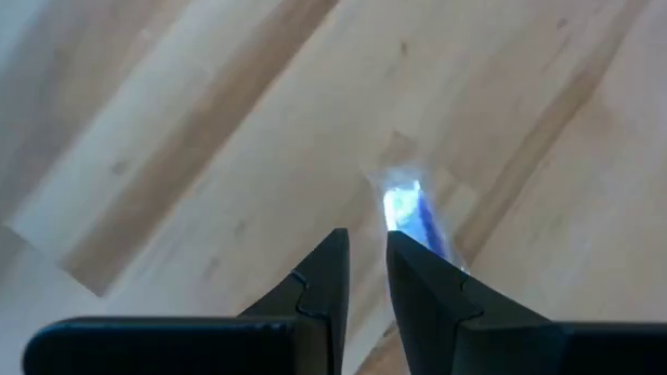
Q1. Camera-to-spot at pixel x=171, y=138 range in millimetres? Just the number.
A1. 131

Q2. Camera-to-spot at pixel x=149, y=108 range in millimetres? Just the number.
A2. 132

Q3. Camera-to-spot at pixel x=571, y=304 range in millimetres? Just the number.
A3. 134

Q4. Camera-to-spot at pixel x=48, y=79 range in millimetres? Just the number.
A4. 131

